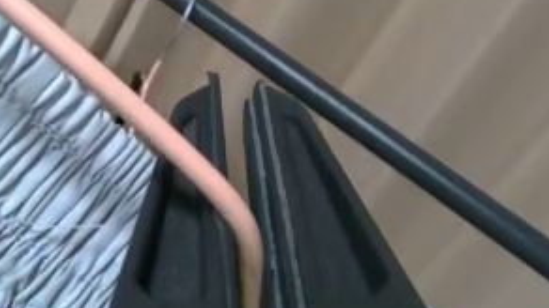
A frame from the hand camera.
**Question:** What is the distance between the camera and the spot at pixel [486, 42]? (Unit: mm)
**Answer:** Depth: 555 mm.

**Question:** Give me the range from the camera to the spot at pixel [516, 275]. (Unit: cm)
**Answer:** Close to 62 cm.

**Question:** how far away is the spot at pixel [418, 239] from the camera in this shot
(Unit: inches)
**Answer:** 25 in.

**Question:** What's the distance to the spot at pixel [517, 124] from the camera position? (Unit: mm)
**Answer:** Close to 569 mm.

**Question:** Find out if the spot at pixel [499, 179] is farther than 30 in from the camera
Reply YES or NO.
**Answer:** NO

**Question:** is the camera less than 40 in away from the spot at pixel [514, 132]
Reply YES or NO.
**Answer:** YES

